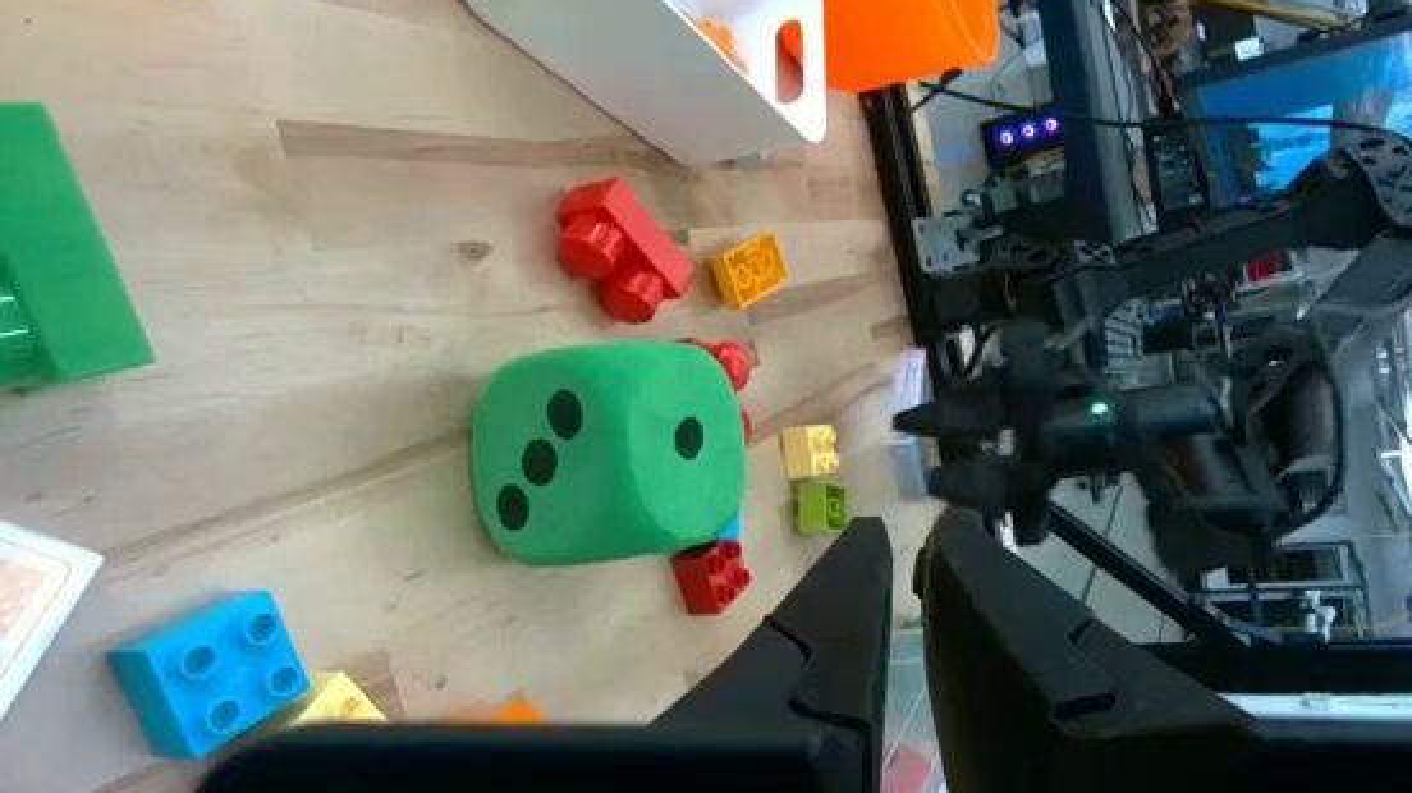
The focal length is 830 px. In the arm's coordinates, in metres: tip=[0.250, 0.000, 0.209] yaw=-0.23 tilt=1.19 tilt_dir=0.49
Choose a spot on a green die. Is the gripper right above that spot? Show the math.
Green die: pixel (604, 423)
Going straight down, the gripper lands at: (97, 601)
Offset right in the image ≈ 0.103 m
Offset up in the image ≈ 0.064 m
Image right, in the arm's axes = (cos(yaw), sin(yaw)) = (cos(-0.23), sin(-0.23)) = (0.974, -0.228)
Image up, in the arm's axes = (-sin(yaw), cos(yaw)) = (0.228, 0.974)
Move = offset right * image right + offset up * image up = 0.103 * (0.974, -0.228) + 0.064 * (0.228, 0.974) = (0.115, 0.039) m
Target = tip + move = (0.250, 0.000) + (0.115, 0.039) = (0.365, 0.039) m
Distance to move = sqrt(0.115^2 + 0.039^2) = 0.121 m
Lined up (within 0.02 m)? 0.121 >= 0.02, so no
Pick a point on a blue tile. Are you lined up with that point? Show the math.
Blue tile: pixel (213, 674)
Going straight down, the gripper lands at: (97, 601)
Offset right in the image ≈ 0.021 m
Offset up in the image ≈ -0.018 m
Image right, in the arm's axes = (cos(yaw), sin(yaw)) = (cos(-0.23), sin(-0.23)) = (0.974, -0.228)
Image up, in the arm's axes = (-sin(yaw), cos(yaw)) = (0.228, 0.974)
Move = offset right * image right + offset up * image up = 0.021 * (0.974, -0.228) + (-0.018) * (0.228, 0.974) = (0.016, -0.022) m
Target = tip + move = (0.250, 0.000) + (0.016, -0.022) = (0.266, -0.022) m
Distance to move = sqrt(0.016^2 + (-0.022)^2) = 0.027 m
Lined up (within 0.02 m)? 0.027 >= 0.02, so no
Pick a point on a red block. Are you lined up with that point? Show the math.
Red block: pixel (707, 569)
Going straight down, the gripper lands at: (97, 601)
Offset right in the image ≈ 0.238 m
Offset up in the image ≈ 0.030 m
Image right, in the arm's axes = (cos(yaw), sin(yaw)) = (cos(-0.23), sin(-0.23)) = (0.974, -0.228)
Image up, in the arm's axes = (-sin(yaw), cos(yaw)) = (0.228, 0.974)
Move = offset right * image right + offset up * image up = 0.238 * (0.974, -0.228) + 0.030 * (0.228, 0.974) = (0.239, -0.025) m
Target = tip + move = (0.250, 0.000) + (0.239, -0.025) = (0.489, -0.025) m
Distance to move = sqrt(0.239^2 + (-0.025)^2) = 0.240 m
Lined up (within 0.02 m)? 0.240 >= 0.02, so no
